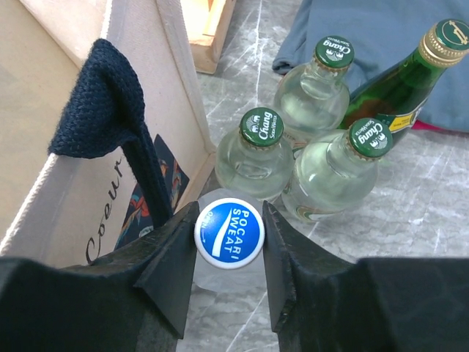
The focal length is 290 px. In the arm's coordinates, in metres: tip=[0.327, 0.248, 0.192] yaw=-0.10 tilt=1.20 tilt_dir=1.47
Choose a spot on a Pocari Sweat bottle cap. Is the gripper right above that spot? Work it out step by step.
Pocari Sweat bottle cap: pixel (230, 231)
Spot straight below the gripper: (229, 210)
Error right in the picture ≈ 0.001 m
Error up in the picture ≈ -0.014 m
Picture right, in the arm's axes = (cos(yaw), sin(yaw)) = (cos(-0.10), sin(-0.10)) = (0.995, -0.100)
Picture up, in the arm's axes = (-sin(yaw), cos(yaw)) = (0.100, 0.995)
Move = error right × picture right + error up × picture up = 0.001 × (0.995, -0.100) + (-0.014) × (0.100, 0.995) = (0.000, -0.014) m
New position = tip + move = (0.327, 0.248) + (0.000, -0.014) = (0.327, 0.234) m
Length of the move = √(0.000² + (-0.014)²) = 0.014 m
Lined up (within 0.02 m)? 0.014 < 0.02, so yes
